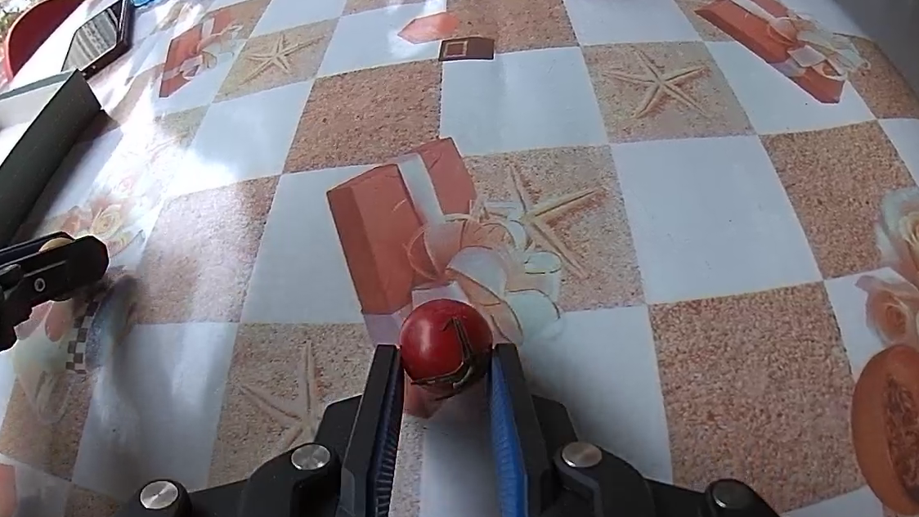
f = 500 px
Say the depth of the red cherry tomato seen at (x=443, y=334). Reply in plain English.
The camera sees the red cherry tomato seen at (x=443, y=334) at a depth of 11.4 cm.
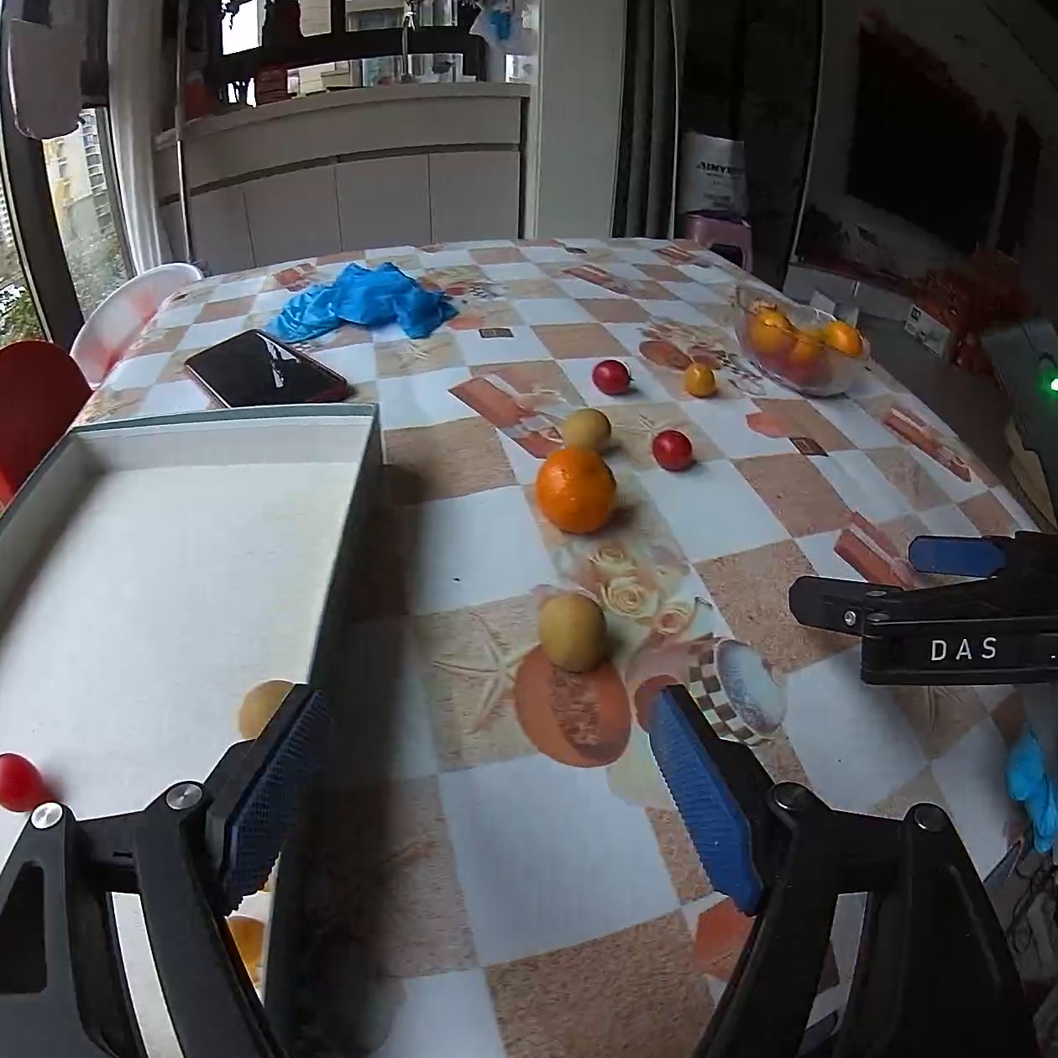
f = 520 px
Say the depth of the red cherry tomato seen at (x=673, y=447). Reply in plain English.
The camera sees the red cherry tomato seen at (x=673, y=447) at a depth of 25.8 cm.
